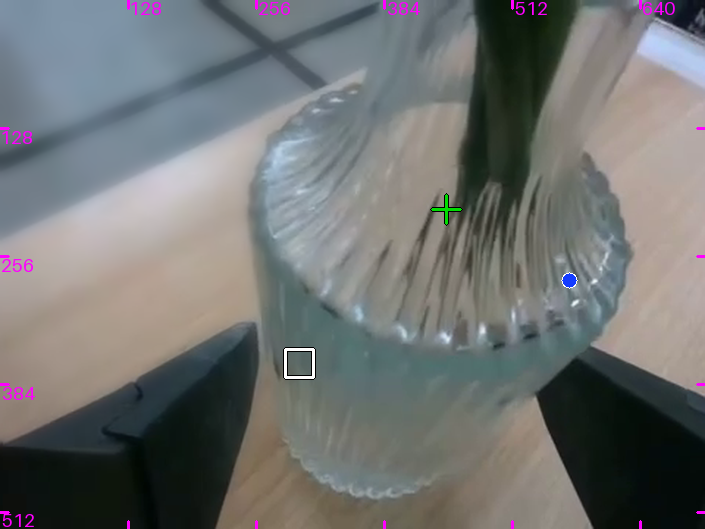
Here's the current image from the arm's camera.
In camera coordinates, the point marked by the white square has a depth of 8.7 cm.
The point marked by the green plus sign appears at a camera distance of 6.9 cm.
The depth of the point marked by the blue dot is 7.1 cm.
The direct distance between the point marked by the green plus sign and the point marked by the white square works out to 4.0 cm.
